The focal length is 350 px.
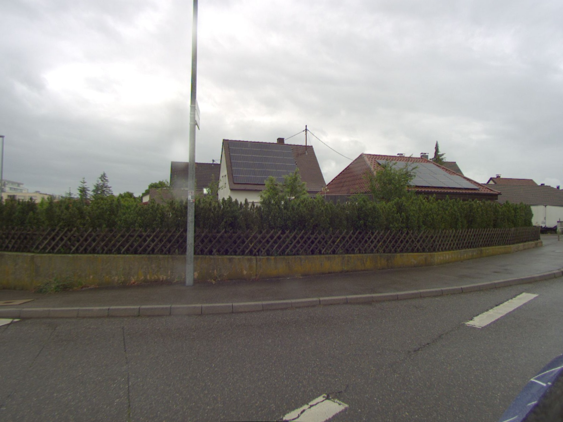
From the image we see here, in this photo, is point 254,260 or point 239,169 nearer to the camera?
point 254,260

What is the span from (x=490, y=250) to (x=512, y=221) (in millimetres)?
3139

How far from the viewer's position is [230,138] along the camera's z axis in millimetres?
33369

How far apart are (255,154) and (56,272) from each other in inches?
1042

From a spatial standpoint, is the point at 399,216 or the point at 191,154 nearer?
the point at 191,154

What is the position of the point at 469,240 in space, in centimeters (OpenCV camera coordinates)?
(562, 84, 1083)

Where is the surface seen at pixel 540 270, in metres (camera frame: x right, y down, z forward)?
(6.13, 1.37, 8.69)

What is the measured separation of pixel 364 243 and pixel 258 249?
9.11 feet

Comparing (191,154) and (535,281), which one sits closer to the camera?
(191,154)

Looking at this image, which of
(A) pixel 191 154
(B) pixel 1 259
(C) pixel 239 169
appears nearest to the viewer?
(A) pixel 191 154

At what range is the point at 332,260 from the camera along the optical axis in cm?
845

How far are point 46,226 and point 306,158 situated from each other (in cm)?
2873

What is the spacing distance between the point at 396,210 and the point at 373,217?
0.92 meters

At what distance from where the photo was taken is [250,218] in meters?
8.23

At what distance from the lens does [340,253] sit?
8532 mm

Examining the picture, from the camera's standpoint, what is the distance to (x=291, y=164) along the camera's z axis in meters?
33.4

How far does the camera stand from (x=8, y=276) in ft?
25.0

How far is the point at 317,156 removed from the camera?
3532 centimetres

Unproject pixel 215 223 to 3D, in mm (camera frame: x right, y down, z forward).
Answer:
(-1539, 269, 8065)

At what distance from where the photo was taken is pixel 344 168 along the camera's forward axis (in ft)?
77.6

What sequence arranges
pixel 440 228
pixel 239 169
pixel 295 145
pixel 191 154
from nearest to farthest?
pixel 191 154
pixel 440 228
pixel 239 169
pixel 295 145

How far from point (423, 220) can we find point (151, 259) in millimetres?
7151

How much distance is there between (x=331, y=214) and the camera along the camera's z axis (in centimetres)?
872
